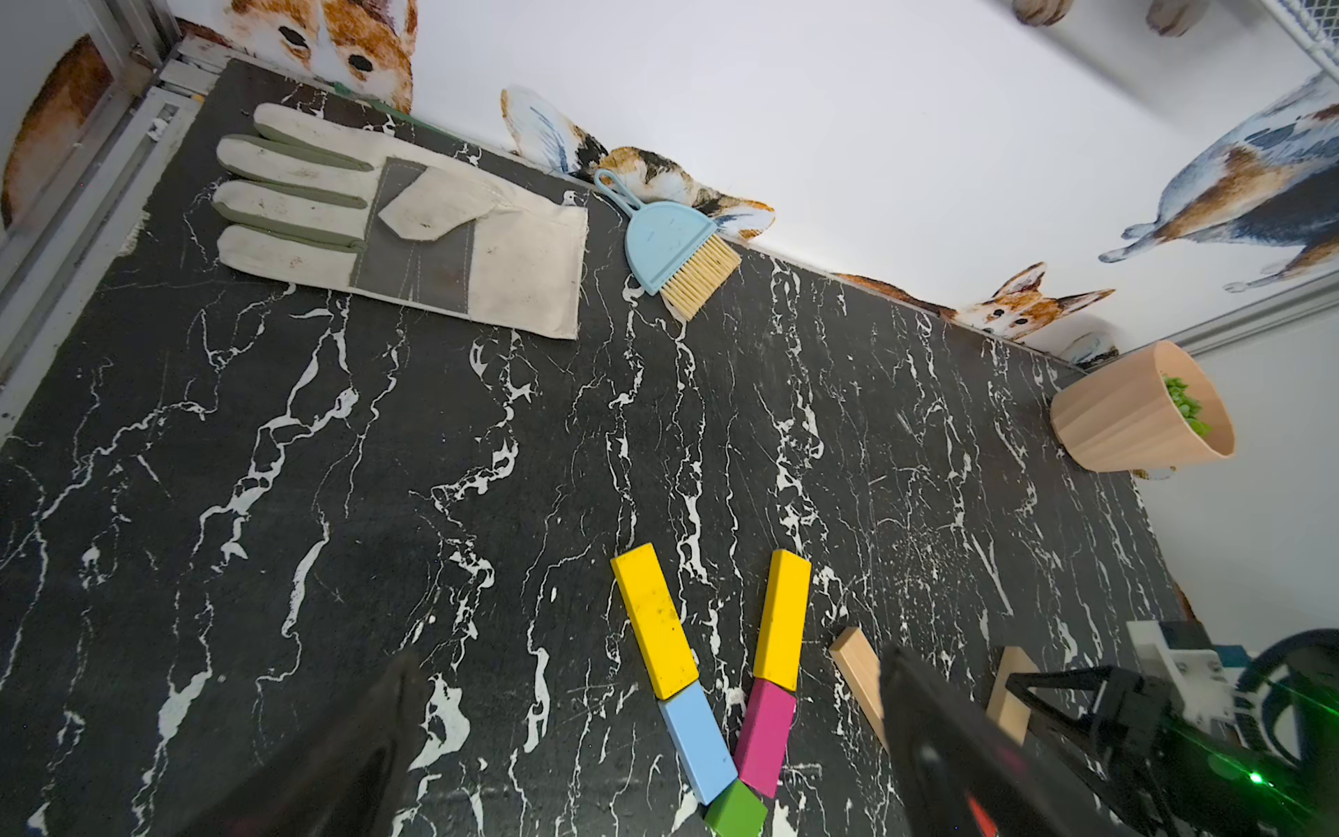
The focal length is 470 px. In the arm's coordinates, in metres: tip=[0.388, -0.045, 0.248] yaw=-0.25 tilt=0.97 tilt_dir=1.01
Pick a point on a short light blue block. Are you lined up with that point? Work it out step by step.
Short light blue block: pixel (704, 754)
Where the gripper would land if it went straight down: (504, 650)
Gap right in the image ~ 0.128 m
Gap up in the image ~ -0.056 m
Image right, in the arm's axes = (cos(yaw), sin(yaw)) = (cos(-0.25), sin(-0.25)) = (0.969, -0.247)
Image up, in the arm's axes = (-sin(yaw), cos(yaw)) = (0.247, 0.969)
Move = gap right * image right + gap up * image up = 0.128 * (0.969, -0.247) + (-0.056) * (0.247, 0.969) = (0.110, -0.086) m
Target = tip + move = (0.388, -0.045) + (0.110, -0.086) = (0.498, -0.131) m
Distance to move = sqrt(0.110**2 + (-0.086)**2) = 0.140 m
Lined up (within 0.02 m)? 0.140 >= 0.02, so no
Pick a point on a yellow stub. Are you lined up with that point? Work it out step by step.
Yellow stub: pixel (653, 614)
Where the gripper would land if it went straight down: (504, 650)
Gap right in the image ~ 0.092 m
Gap up in the image ~ 0.020 m
Image right, in the arm's axes = (cos(yaw), sin(yaw)) = (cos(-0.25), sin(-0.25)) = (0.969, -0.247)
Image up, in the arm's axes = (-sin(yaw), cos(yaw)) = (0.247, 0.969)
Move = gap right * image right + gap up * image up = 0.092 * (0.969, -0.247) + 0.020 * (0.247, 0.969) = (0.094, -0.003) m
Target = tip + move = (0.388, -0.045) + (0.094, -0.003) = (0.482, -0.048) m
Distance to move = sqrt(0.094**2 + (-0.003)**2) = 0.094 m
Lined up (within 0.02 m)? 0.094 >= 0.02, so no
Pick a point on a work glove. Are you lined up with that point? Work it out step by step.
Work glove: pixel (356, 213)
Where the gripper would land if it went straight down: (504, 650)
Gap right in the image ~ -0.140 m
Gap up in the image ~ 0.269 m
Image right, in the arm's axes = (cos(yaw), sin(yaw)) = (cos(-0.25), sin(-0.25)) = (0.969, -0.247)
Image up, in the arm's axes = (-sin(yaw), cos(yaw)) = (0.247, 0.969)
Move = gap right * image right + gap up * image up = -0.140 * (0.969, -0.247) + 0.269 * (0.247, 0.969) = (-0.069, 0.295) m
Target = tip + move = (0.388, -0.045) + (-0.069, 0.295) = (0.319, 0.250) m
Distance to move = sqrt((-0.069)**2 + 0.295**2) = 0.303 m
Lined up (within 0.02 m)? 0.303 >= 0.02, so no
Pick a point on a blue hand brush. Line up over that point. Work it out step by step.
Blue hand brush: pixel (681, 259)
Where the gripper would land if it went straight down: (504, 650)
Gap right in the image ~ 0.121 m
Gap up in the image ~ 0.315 m
Image right, in the arm's axes = (cos(yaw), sin(yaw)) = (cos(-0.25), sin(-0.25)) = (0.969, -0.247)
Image up, in the arm's axes = (-sin(yaw), cos(yaw)) = (0.247, 0.969)
Move = gap right * image right + gap up * image up = 0.121 * (0.969, -0.247) + 0.315 * (0.247, 0.969) = (0.195, 0.275) m
Target = tip + move = (0.388, -0.045) + (0.195, 0.275) = (0.583, 0.230) m
Distance to move = sqrt(0.195**2 + 0.275**2) = 0.337 m
Lined up to begin with (within 0.02 m)? 0.337 >= 0.02, so no
